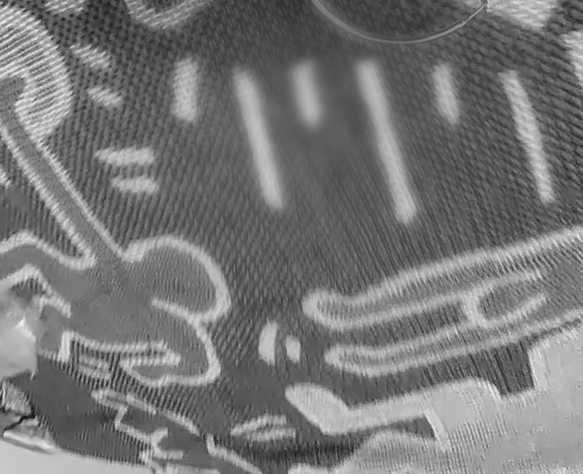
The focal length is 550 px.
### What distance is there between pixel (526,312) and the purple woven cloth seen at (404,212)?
7.9 cm

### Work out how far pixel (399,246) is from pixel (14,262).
19.6 cm

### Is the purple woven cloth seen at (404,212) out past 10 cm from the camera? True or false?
true

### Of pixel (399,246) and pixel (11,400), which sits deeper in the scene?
pixel (11,400)

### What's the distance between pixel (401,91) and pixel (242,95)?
4.9 cm

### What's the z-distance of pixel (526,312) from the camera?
21.7 cm

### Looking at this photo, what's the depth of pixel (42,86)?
18.0 cm

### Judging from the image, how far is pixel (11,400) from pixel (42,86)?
32.8 cm

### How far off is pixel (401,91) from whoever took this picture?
15.4 cm

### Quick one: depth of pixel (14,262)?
26.2 cm

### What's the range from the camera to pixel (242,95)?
16.5 cm

